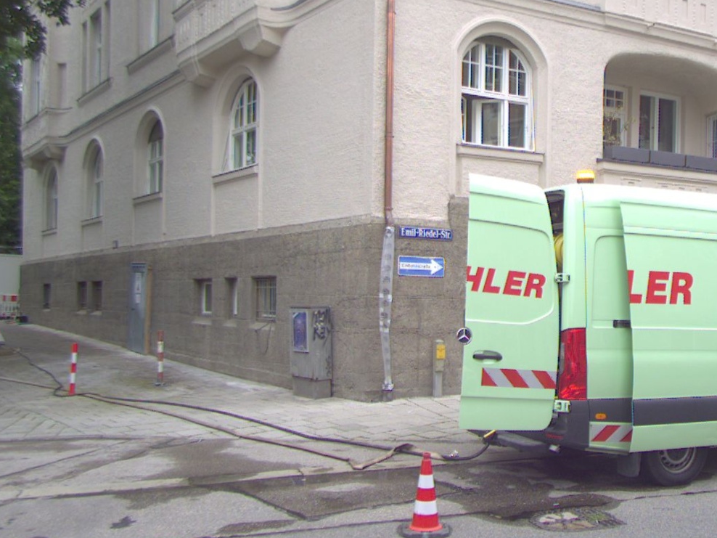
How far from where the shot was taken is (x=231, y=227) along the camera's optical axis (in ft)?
50.1

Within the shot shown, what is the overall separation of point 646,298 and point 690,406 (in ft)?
3.24

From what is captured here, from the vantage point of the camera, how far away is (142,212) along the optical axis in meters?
19.4

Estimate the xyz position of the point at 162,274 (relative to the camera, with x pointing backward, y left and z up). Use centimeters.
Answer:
(-1795, 459, -16)

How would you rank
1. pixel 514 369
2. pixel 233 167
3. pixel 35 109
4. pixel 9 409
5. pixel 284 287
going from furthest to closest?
pixel 35 109, pixel 233 167, pixel 284 287, pixel 9 409, pixel 514 369

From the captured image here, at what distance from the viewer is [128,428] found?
9.22 metres

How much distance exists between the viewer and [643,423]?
5.68 meters

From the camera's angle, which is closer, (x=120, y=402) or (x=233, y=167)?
(x=120, y=402)

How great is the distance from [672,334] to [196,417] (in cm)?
647

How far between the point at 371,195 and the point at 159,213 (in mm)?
8640

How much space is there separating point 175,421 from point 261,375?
166 inches

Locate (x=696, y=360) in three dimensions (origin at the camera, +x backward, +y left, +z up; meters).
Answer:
(-5.85, -2.93, -0.76)

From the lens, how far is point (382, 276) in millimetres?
11196

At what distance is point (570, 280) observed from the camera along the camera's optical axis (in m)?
5.75

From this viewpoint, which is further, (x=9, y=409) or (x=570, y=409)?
(x=9, y=409)

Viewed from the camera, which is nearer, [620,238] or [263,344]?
[620,238]

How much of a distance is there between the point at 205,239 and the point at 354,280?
18.7 feet

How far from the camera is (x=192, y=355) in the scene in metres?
16.4

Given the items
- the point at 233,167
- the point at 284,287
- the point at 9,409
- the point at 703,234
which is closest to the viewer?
the point at 703,234

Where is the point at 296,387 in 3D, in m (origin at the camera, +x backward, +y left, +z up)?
(-11.98, 1.00, -1.88)

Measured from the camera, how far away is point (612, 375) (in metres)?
5.77

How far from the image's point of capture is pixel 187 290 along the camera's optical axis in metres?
16.8

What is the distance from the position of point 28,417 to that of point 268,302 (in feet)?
16.1
